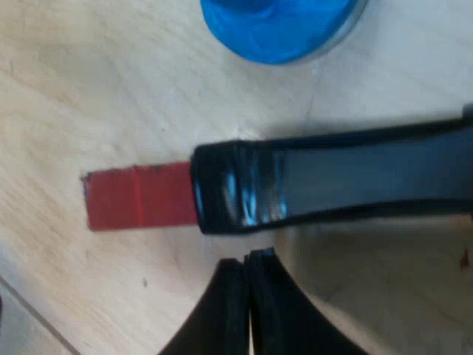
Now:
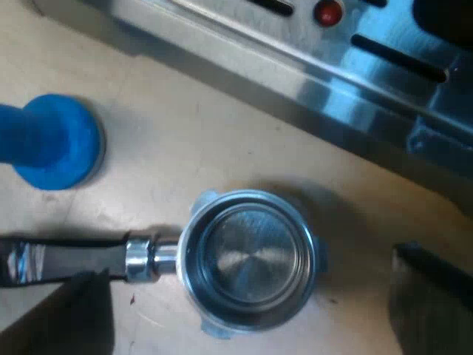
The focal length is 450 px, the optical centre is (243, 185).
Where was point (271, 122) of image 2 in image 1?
out of view
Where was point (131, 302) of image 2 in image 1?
[463, 266]
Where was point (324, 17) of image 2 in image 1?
out of view
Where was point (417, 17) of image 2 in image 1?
out of view
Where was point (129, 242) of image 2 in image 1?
out of view
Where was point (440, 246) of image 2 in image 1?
out of view
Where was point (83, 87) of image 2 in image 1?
out of view
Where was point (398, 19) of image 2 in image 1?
out of view
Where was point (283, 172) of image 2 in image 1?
out of view
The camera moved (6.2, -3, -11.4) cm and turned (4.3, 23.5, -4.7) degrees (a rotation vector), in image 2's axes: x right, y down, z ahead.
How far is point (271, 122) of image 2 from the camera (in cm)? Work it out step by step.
In image 1: out of view, so can't triangulate
Estimated depth ≈ 22.8 cm
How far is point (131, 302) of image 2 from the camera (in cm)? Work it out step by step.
In image 1: (463, 266)
Lens distortion: small
Corrected for the turn = (463, 266) rotated by (-4.3, -23.5, 4.7) degrees = (257, 301)
Disparity in x = 257 − 131 = 126 px
Pixels from centre = 257 − 243 = 14 px
Depth = (focal length × move right − pixels from centre × move ahead) / disparity = (450 × 6.2 − 14 × (-11.4)) / 126 = (2790 − (-159.6)) / 126 = 2949.6 / 126 = 23.4 cm
